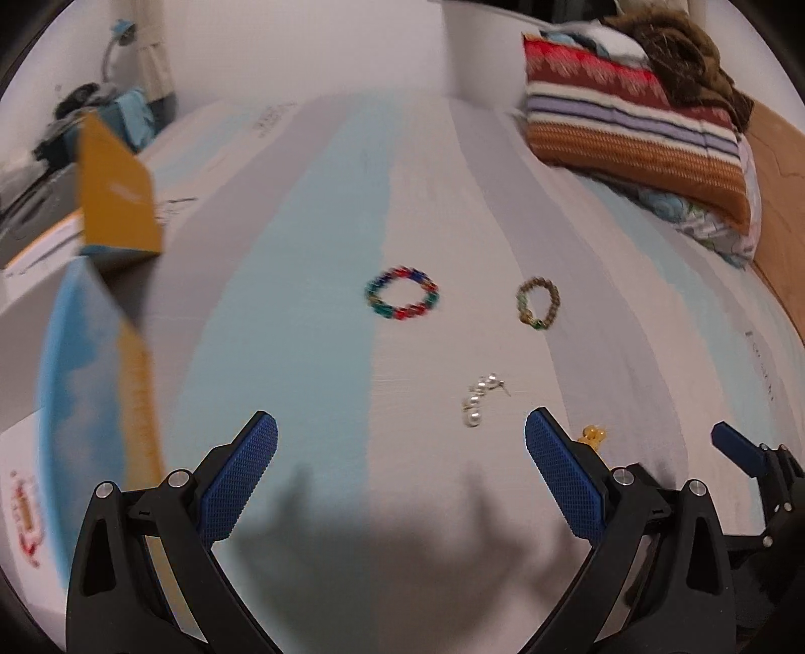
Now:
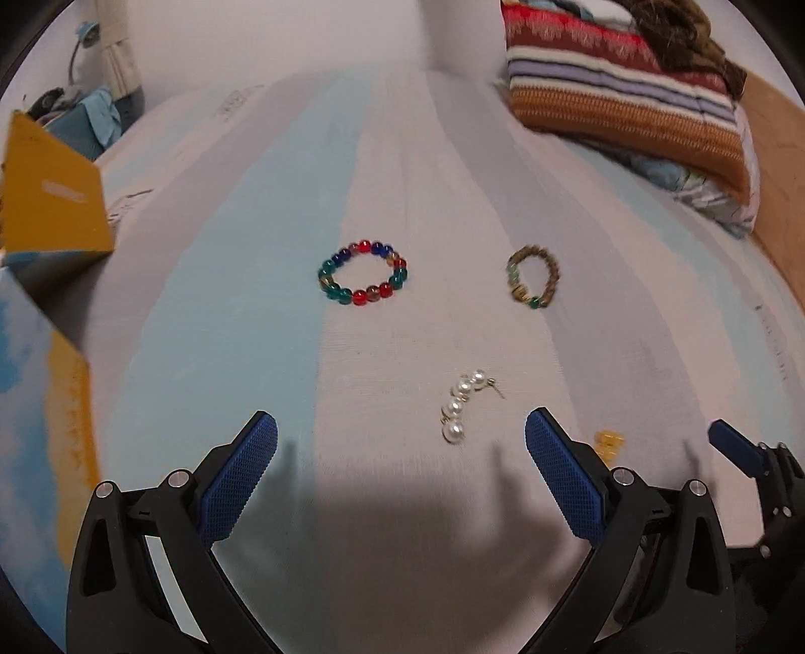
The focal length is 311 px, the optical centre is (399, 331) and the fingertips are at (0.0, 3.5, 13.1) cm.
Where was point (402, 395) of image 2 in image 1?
[434, 389]
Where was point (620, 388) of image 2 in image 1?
[605, 397]
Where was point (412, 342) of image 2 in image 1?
[442, 350]
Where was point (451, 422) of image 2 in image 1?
[471, 410]
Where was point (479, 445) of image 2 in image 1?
[491, 432]
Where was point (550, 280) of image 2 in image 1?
[552, 306]
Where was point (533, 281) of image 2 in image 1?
[538, 307]
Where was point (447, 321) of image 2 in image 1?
[469, 335]
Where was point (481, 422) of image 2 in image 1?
[493, 413]
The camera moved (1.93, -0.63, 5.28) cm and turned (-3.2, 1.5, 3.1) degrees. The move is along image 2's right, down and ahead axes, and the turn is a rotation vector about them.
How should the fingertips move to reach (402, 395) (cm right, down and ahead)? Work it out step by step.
In image 1: (434, 389)
Lens distortion: small
With the camera's turn undone = (434, 389) rotated by (3.2, -1.5, -3.1) degrees = (428, 369)
Disparity in x = 428 − 402 = 26 px
Pixels from centre = 428 − 399 = 29 px
Depth = (focal length × move right − pixels from centre × move ahead) ÷ disparity = (311 × 1.93 − 29 × 5.28) ÷ 26 = (600.23 − 153.12) ÷ 26 = 447.11 ÷ 26 = 17.2 cm
Right of the camera = (x − centre x) × depth ÷ focal length = (402 − 399) × 17.2 ÷ 311 = 0.2 cm
Down from the camera = (y − centre y) × depth ÷ focal length = (395 − 331) × 17.2 ÷ 311 = 3.5 cm
From the fingertips = (right, down, depth) − fingertips = (0.2, 3.5, 17.2) − (0.0, 3.5, 13.1) = (0.2, 0.0, 4.1) cm
Between the fingers? no
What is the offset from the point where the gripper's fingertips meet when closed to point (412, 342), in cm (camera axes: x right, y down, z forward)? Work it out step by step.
In image 1: (442, 350)
Lens distortion: small
With the camera's turn undone = (442, 350) rotated by (3.2, -1.5, -3.1) degrees = (434, 330)
Disparity in x = 434 − 412 = 22 px
Pixels from centre = 434 − 399 = 35 px
Depth = (focal length × move right − pixels from centre × move ahead) ÷ disparity = (311 × 1.93 − 35 × 5.28) ÷ 22 = (600.23 − 184.8) ÷ 22 = 415.43 ÷ 22 = 18.9 cm
Right of the camera = (x − centre x) × depth ÷ focal length = (412 − 399) × 18.9 ÷ 311 = 0.8 cm
Down from the camera = (y − centre y) × depth ÷ focal length = (342 − 331) × 18.9 ÷ 311 = 0.7 cm
From the fingertips = (right, down, depth) − fingertips = (0.8, 0.7, 18.9) − (0.0, 3.5, 13.1) = (0.8, -2.8, 5.8) cm
Between the fingers? no
